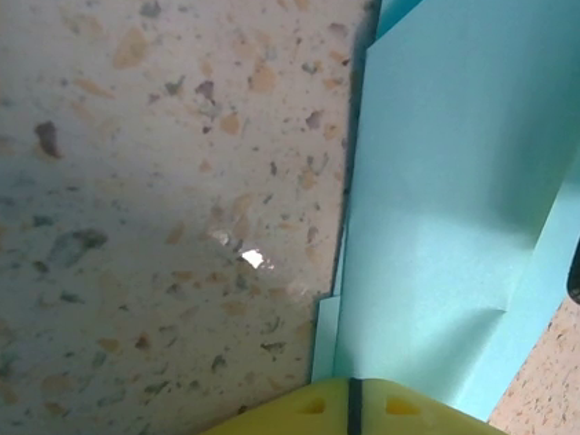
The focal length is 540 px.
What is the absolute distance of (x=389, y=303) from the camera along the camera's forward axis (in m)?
0.092

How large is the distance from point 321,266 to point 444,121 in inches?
1.24

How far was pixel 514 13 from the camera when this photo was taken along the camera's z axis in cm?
9.0

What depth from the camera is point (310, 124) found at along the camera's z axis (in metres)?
0.074

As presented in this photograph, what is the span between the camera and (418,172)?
86 millimetres

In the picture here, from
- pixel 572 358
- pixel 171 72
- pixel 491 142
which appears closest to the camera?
pixel 171 72

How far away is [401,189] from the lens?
8.5 cm

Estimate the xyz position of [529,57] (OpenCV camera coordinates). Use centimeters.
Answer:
(4.5, -3.0, 9.7)

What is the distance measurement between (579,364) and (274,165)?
13.6cm

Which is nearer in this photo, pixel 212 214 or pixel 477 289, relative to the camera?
pixel 212 214

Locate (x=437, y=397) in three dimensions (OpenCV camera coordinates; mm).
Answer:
(31, 38, 111)

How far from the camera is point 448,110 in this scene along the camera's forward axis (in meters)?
0.086

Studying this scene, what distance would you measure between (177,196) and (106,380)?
24 mm

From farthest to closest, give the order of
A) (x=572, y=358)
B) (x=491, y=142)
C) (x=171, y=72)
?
1. (x=572, y=358)
2. (x=491, y=142)
3. (x=171, y=72)

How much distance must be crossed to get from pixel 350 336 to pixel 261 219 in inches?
1.13

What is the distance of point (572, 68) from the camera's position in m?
0.107

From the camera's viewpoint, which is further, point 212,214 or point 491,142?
point 491,142

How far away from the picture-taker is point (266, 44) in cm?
6.7

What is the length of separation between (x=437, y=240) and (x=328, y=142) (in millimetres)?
31

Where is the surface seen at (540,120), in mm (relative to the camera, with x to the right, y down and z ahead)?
(52, -20, 105)

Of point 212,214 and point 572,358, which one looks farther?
point 572,358

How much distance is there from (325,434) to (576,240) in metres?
0.094

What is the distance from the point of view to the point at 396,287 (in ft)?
0.301
